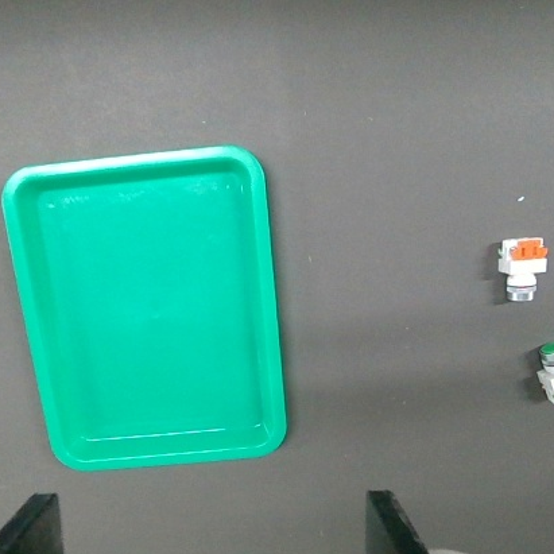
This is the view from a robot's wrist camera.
Prompt: For a two-finger grasp, how wide is the green tray near (143,266)? A rough figure will do. Reply in plain English.
Response: Roughly 264 mm.

Prompt: Estimate depth: the green tray near (143,266). A rough figure will do. Reply in plain English.
Response: Estimated at 560 mm.

